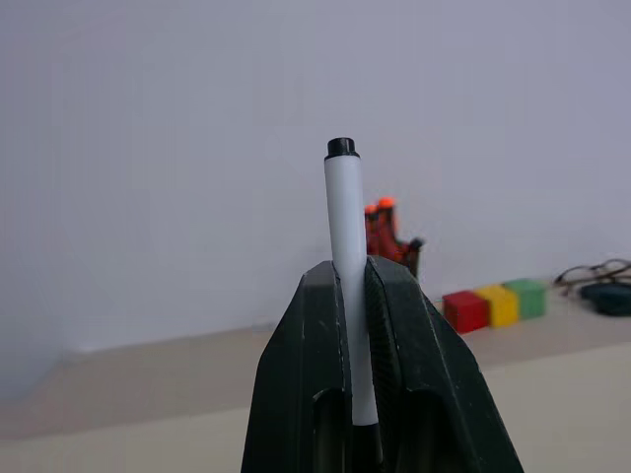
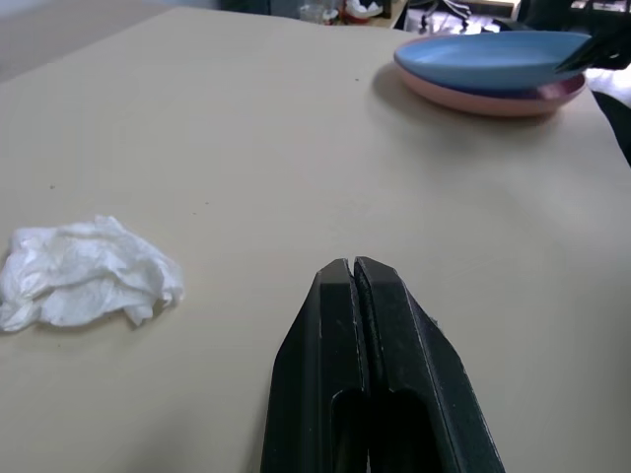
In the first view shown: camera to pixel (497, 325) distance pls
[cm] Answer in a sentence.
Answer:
Pixel (497, 325) has a depth from the camera of 50.6 centimetres.
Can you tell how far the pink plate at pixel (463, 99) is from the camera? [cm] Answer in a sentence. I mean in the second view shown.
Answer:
Looking through the camera, the pink plate at pixel (463, 99) is about 35.2 centimetres away.
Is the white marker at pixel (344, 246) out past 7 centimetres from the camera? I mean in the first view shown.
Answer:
yes
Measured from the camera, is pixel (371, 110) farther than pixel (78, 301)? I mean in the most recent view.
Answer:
yes
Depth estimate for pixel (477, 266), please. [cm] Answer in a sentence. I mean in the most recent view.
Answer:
The distance from the camera to pixel (477, 266) is 21.8 centimetres.
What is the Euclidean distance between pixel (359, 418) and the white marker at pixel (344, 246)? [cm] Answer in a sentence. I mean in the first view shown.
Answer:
The distance separating pixel (359, 418) and the white marker at pixel (344, 246) is roughly 3.9 centimetres.
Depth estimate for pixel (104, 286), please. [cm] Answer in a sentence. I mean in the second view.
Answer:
Measured from the camera, pixel (104, 286) is 19.3 centimetres away.
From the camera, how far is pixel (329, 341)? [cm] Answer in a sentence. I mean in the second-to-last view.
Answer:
Judging by eye, pixel (329, 341) is 6.5 centimetres from the camera.
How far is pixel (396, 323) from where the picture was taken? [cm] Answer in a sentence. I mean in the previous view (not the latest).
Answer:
The camera depth at pixel (396, 323) is 6.7 centimetres.
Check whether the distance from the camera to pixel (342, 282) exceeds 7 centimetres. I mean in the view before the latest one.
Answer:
yes
